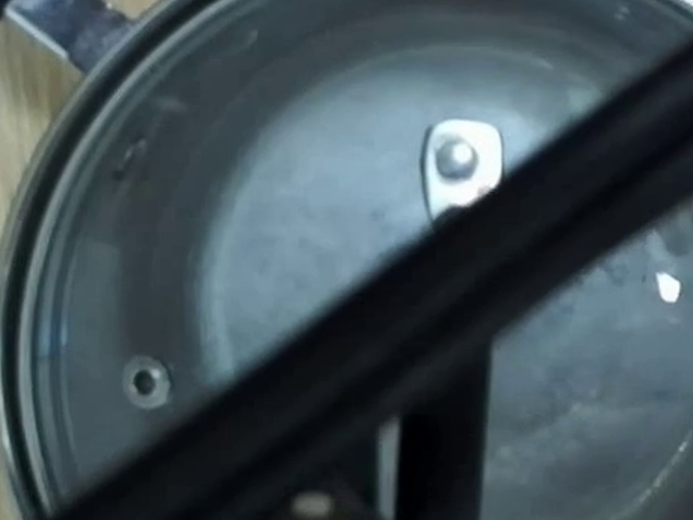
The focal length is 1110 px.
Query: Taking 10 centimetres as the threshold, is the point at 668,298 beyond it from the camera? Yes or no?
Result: yes
